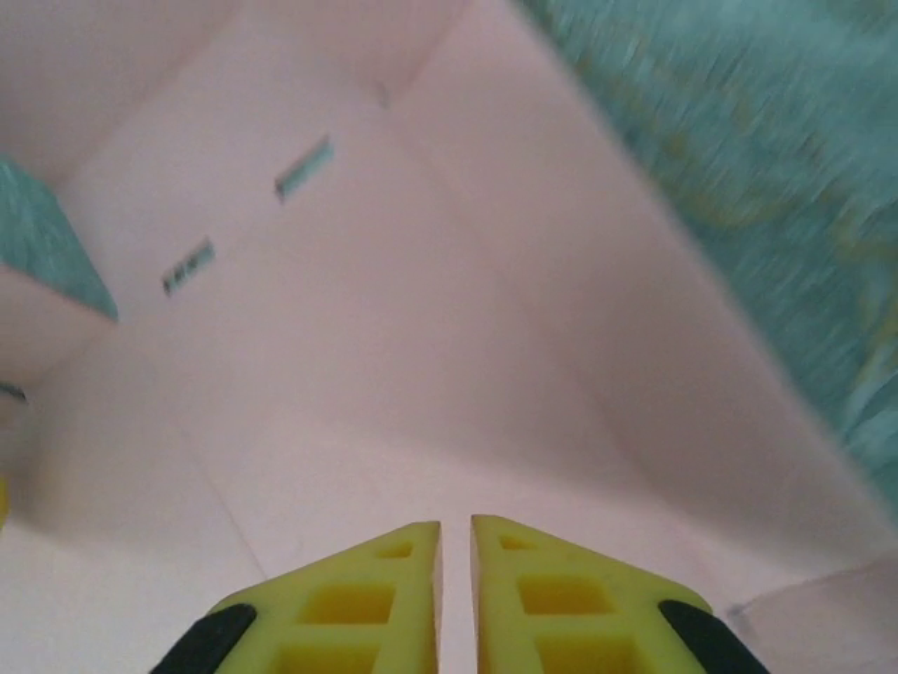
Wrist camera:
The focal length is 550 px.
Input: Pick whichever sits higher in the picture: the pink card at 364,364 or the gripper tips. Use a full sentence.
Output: In the picture, the pink card at 364,364 appears higher than the gripper tips.
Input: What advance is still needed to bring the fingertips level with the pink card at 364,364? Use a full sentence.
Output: In the pointing direction, the distance still to close between the jaws and the pink card at 364,364 is 5.8 centimeters.
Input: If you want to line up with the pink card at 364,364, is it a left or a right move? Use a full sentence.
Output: Measured against the claw, the pink card at 364,364 lies left.
